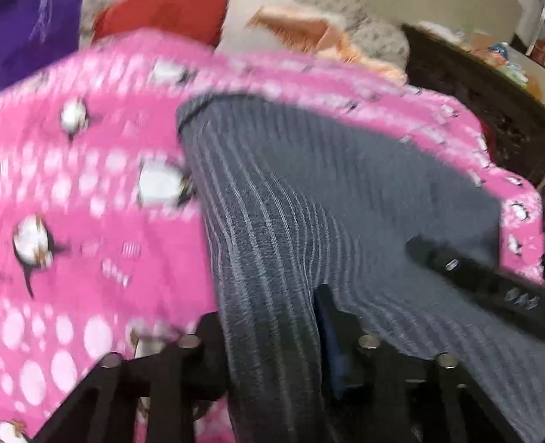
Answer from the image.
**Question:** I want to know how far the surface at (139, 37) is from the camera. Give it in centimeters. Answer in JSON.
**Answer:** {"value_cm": 25}

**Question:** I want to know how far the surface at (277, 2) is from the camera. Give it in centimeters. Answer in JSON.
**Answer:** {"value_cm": 59}

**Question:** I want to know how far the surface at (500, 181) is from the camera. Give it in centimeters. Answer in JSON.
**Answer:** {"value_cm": 39}

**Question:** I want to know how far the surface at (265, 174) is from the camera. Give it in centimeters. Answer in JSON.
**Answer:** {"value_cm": 15}

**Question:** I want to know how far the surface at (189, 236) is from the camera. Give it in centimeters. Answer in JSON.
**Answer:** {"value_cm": 17}

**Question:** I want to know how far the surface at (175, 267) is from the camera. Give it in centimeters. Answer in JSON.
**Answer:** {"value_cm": 15}

